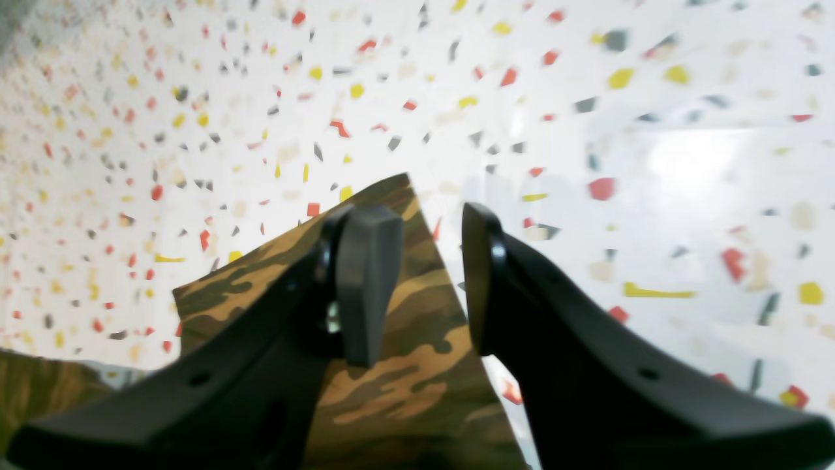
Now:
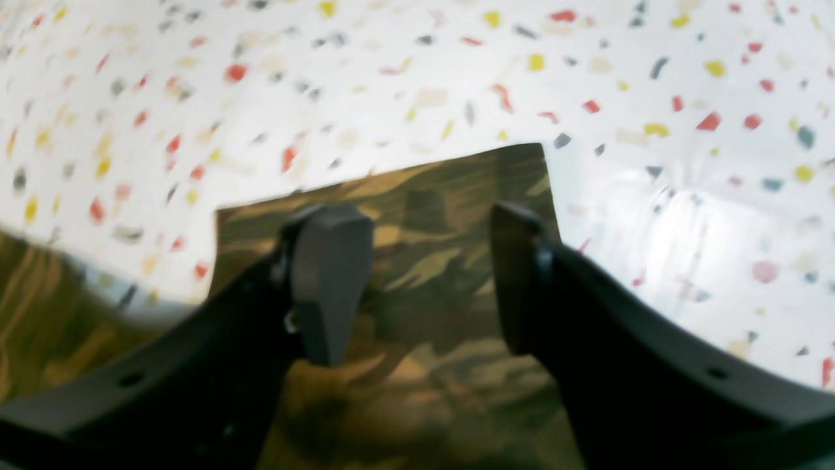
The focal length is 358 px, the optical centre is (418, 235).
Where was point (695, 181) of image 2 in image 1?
[513, 132]
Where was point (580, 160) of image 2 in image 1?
[413, 152]
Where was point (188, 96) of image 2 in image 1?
[133, 222]
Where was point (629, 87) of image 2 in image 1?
[434, 77]
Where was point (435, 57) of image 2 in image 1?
[283, 120]
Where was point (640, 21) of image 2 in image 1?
[427, 20]
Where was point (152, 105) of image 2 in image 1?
[113, 237]
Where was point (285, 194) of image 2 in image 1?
[209, 269]
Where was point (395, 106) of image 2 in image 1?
[265, 170]
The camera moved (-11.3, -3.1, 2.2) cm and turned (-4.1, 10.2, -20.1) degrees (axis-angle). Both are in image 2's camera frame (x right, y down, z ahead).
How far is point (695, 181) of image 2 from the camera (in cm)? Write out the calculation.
Same point in image 1: (513, 132)
Lens distortion: small
With the camera's turn undone = (513, 132) rotated by (4.1, -10.2, 20.1) degrees = (483, 136)
Disparity in x = 483 - 695 = -212 px
Pixels from centre = 483 - 418 = 65 px
Depth = (focal length · move right - pixels from centre · move ahead) / disparity = (358 · (-11.3) - 65 · 2.2) / (-212) = (-4045.4 - 143) / (-212) = -4188.4 / (-212) = 19.8 cm
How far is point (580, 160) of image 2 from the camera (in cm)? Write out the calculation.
Same point in image 1: (413, 152)
Lens distortion: small
With the camera's turn undone = (413, 152) rotated by (4.1, -10.2, 20.1) degrees = (384, 116)
Disparity in x = 384 - 580 = -196 px
Pixels from centre = 384 - 418 = -34 px
Depth = (focal length · move right - pixels from centre · move ahead) / disparity = (358 · (-11.3) - (-34) · 2.2) / (-196) = (-4045.4 - (-74.8)) / (-196) = -3970.6 / (-196) = 20.3 cm
